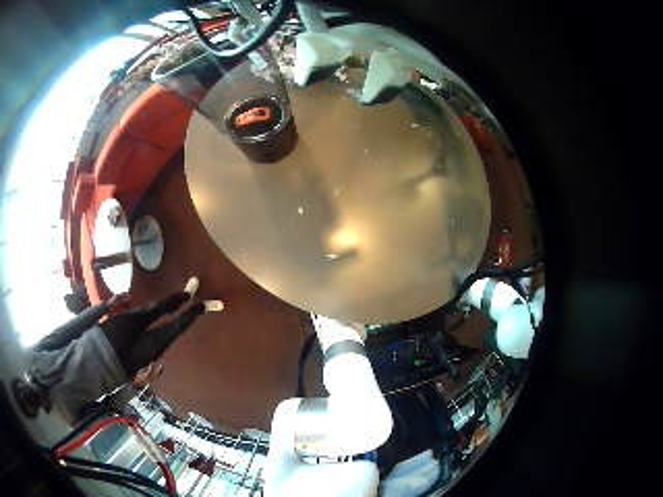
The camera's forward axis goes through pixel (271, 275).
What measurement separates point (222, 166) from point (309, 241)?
0.255 meters

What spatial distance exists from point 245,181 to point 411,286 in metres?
0.420

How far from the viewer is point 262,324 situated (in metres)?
1.288

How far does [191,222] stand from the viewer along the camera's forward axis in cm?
123.3

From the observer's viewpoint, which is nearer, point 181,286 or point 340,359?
point 340,359

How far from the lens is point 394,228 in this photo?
0.797 feet

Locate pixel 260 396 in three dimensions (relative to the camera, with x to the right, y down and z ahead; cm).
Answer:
(-11.0, 142.2, 152.9)

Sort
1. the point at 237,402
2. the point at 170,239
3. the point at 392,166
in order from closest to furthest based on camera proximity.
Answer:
the point at 392,166 < the point at 170,239 < the point at 237,402

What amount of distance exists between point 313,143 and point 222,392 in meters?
2.408

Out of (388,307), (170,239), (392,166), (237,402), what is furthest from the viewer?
(237,402)

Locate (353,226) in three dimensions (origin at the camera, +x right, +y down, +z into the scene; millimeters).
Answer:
(159, -93, 265)

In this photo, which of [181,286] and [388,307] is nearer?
[388,307]

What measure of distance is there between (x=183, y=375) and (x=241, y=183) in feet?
8.423

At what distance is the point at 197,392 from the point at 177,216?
2.414 m

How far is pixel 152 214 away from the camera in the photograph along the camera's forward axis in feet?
4.344

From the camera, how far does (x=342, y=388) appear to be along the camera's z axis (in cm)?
18.5

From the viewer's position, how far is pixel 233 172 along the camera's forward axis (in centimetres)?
29.4

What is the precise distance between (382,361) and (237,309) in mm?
1134

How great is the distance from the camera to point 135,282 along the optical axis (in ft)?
5.366

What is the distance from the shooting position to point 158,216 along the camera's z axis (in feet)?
4.288

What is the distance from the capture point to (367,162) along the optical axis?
8.80 inches

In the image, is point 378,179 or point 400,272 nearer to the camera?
point 378,179

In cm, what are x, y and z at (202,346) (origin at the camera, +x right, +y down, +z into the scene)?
(-74.4, 78.8, 153.9)
